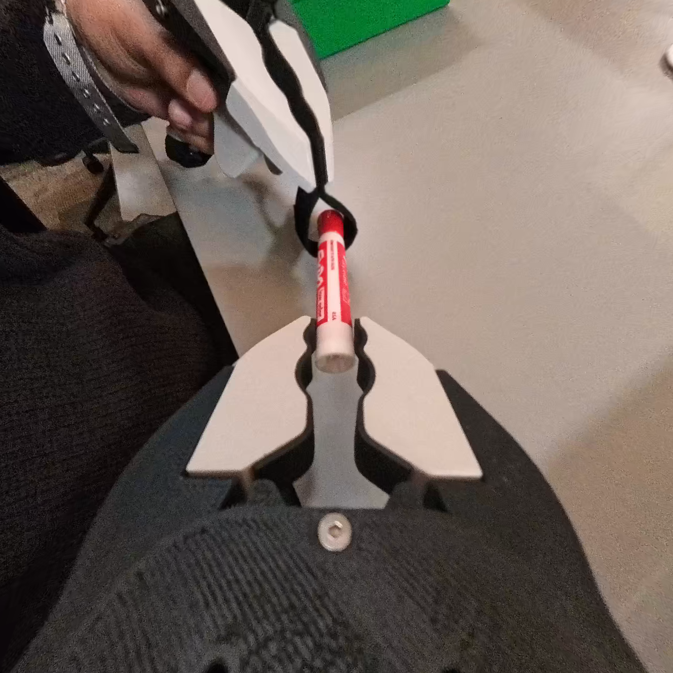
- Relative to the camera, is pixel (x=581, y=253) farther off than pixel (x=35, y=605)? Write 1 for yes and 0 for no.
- 1
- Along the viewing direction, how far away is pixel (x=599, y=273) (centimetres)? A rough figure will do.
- 21 cm
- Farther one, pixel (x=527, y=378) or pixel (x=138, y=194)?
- pixel (x=138, y=194)
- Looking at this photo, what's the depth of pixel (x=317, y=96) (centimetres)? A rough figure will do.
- 16 cm
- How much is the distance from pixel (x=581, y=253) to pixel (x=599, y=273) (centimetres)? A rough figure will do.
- 2 cm
